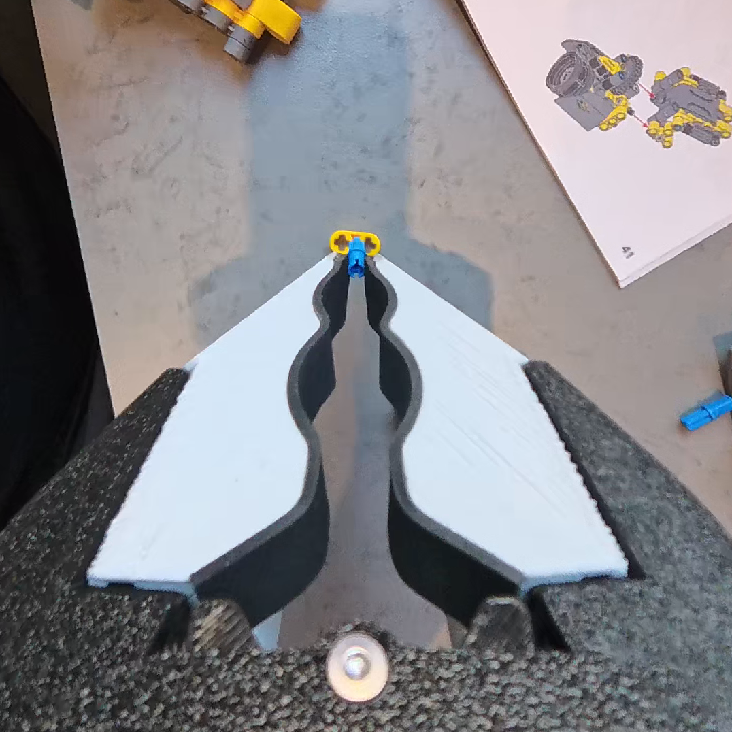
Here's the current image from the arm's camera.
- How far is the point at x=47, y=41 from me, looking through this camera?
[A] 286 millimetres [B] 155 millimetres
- B
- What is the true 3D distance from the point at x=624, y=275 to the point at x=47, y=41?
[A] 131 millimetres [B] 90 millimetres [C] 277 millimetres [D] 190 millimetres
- D
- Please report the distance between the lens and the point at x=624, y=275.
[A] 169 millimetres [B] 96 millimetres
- A
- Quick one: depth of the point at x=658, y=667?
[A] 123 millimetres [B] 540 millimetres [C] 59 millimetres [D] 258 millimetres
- C
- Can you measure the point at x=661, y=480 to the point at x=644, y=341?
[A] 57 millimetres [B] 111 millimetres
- B
